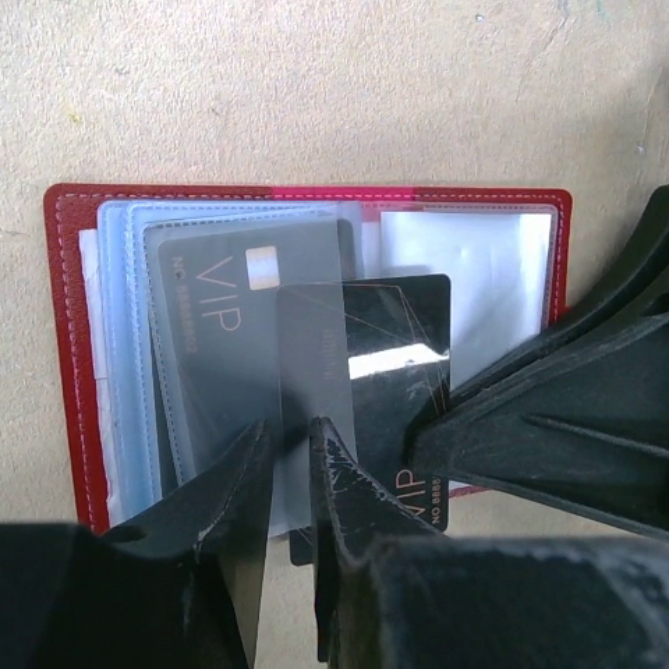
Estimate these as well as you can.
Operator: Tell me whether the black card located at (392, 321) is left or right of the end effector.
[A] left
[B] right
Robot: [B]
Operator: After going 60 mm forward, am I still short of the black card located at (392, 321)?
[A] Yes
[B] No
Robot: [B]
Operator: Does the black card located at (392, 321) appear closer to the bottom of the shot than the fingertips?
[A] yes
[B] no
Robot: [B]
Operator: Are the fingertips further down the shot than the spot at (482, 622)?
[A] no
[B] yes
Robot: [A]
